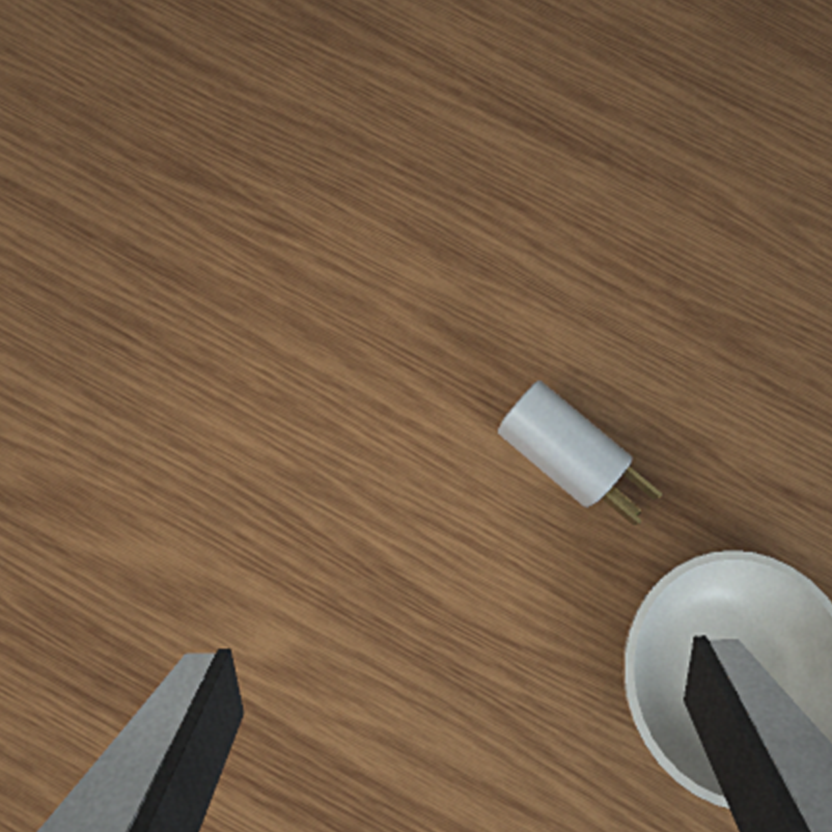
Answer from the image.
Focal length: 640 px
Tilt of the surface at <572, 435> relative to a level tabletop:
1°
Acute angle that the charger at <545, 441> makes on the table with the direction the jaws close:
42°
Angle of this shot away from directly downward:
16°
